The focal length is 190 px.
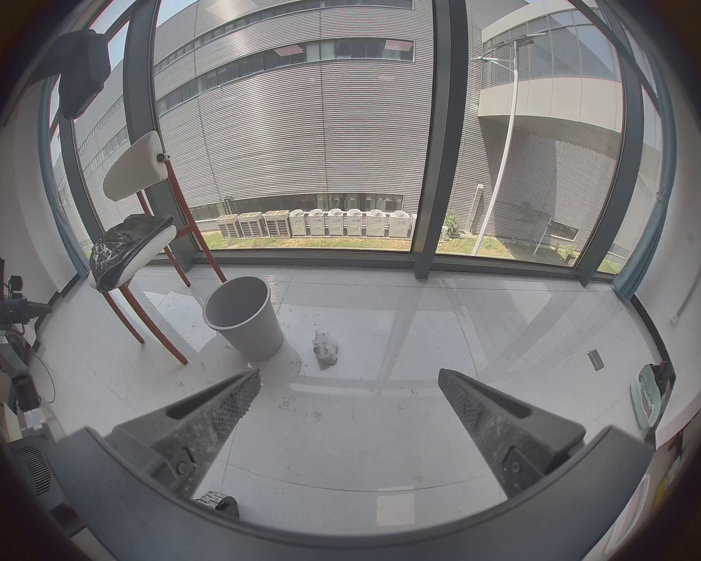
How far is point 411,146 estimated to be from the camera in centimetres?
69.2

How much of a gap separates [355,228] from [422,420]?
891 millimetres

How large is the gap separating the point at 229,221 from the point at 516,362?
160.8 centimetres

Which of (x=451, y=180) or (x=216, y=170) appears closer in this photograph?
(x=451, y=180)

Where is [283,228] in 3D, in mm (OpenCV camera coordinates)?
(-374, -300, 1017)

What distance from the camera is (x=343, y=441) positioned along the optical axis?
438 mm

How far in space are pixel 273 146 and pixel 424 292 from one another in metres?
0.992

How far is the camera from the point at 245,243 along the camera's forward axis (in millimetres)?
1098

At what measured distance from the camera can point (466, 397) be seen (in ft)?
0.230

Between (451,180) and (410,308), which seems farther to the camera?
(410,308)

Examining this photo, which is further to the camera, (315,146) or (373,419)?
(315,146)

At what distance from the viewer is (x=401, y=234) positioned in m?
0.979

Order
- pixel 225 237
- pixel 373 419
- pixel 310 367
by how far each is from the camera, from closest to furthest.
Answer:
pixel 373 419, pixel 310 367, pixel 225 237

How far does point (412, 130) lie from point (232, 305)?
100.0 centimetres

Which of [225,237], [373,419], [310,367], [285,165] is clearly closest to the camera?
[373,419]

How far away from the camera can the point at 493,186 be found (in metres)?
0.736

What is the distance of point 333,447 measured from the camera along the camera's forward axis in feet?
1.390

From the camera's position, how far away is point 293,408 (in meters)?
0.507

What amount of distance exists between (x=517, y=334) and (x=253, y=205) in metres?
1.461

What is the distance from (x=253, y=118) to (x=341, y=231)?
2.322 ft

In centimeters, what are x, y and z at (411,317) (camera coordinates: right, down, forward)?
(26.1, 15.1, 76.4)

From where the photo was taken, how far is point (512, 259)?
0.971 meters

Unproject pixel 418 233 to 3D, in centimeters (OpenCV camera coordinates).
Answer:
(35.0, -24.0, 90.4)
